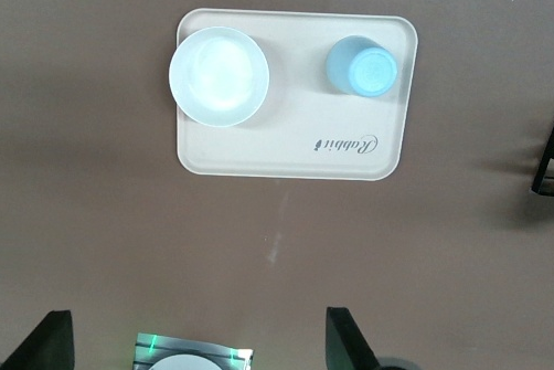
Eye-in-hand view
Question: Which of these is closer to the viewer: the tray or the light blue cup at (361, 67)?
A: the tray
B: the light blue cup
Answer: B

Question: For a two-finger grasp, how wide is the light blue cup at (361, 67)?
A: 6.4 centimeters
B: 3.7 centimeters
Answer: A

